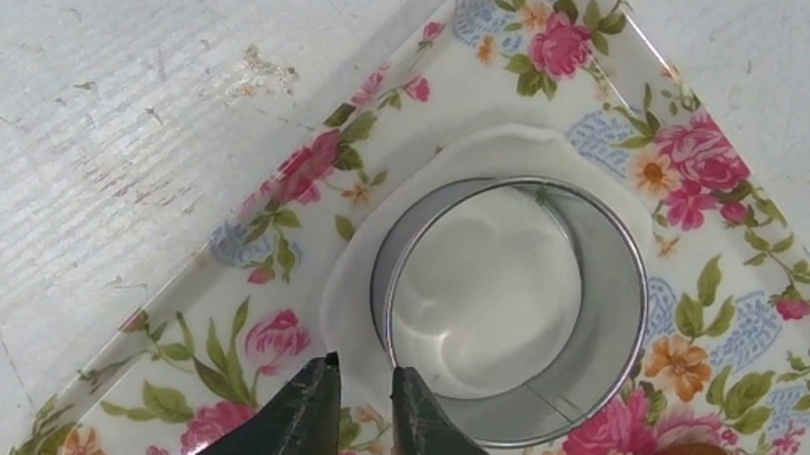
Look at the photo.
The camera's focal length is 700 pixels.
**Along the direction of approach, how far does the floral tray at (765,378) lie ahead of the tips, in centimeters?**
4.8 cm

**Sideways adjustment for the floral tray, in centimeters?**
Right: 13.5 cm

